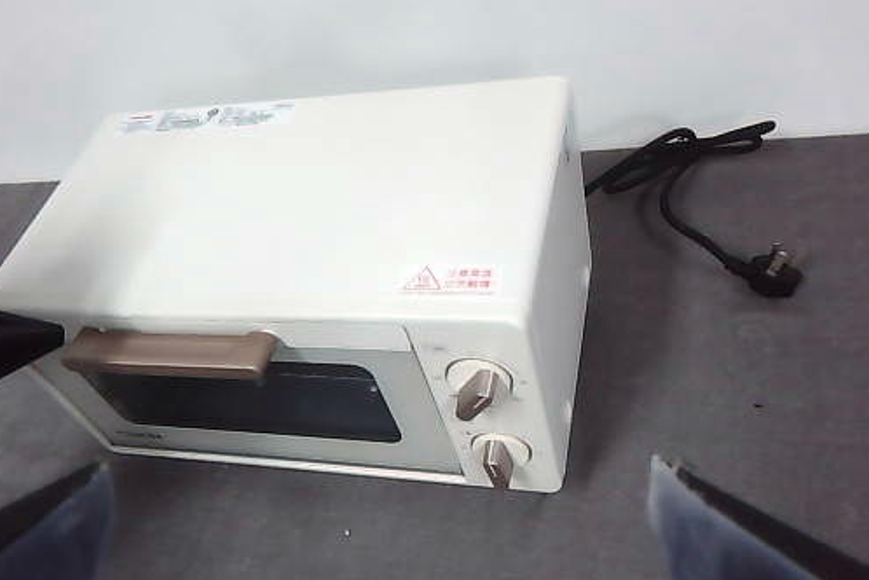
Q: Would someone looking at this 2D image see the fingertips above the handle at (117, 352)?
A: no
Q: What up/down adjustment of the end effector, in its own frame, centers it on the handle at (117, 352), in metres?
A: 0.105 m down
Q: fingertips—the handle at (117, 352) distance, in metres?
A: 0.363 m
